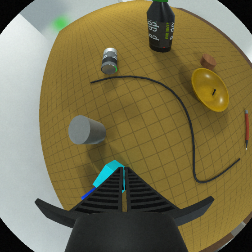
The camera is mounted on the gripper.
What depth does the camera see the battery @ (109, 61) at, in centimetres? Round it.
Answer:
Its depth is about 16 centimetres.
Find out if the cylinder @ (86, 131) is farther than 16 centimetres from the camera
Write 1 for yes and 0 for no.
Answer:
0
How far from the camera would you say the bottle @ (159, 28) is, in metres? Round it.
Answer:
That's 0.11 metres.
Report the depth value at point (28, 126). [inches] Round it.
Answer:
Depth: 11 inches.
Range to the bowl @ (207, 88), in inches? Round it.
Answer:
The bowl @ (207, 88) sits about 5 inches away.
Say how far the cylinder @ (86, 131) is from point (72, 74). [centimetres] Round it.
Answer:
The distance is about 21 centimetres.
